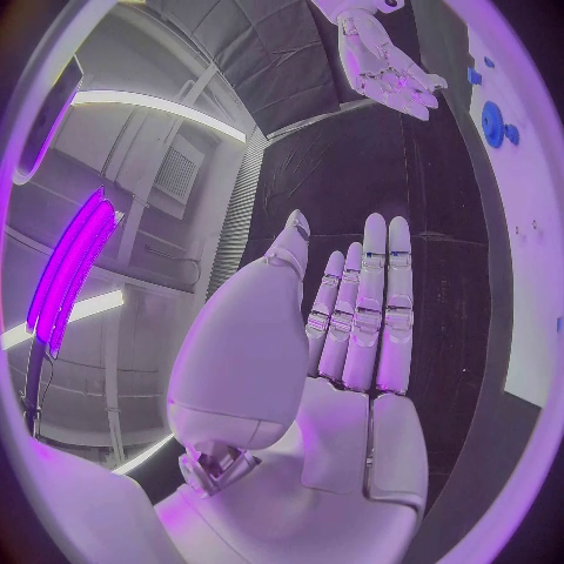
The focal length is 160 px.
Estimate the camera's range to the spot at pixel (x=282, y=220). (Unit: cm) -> 98.6
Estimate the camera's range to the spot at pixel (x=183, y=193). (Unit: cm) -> 159.7
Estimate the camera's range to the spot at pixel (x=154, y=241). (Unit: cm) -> 143.3
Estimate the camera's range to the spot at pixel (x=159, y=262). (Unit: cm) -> 148.9
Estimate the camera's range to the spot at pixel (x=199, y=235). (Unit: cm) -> 163.9
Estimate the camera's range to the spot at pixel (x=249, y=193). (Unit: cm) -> 130.0
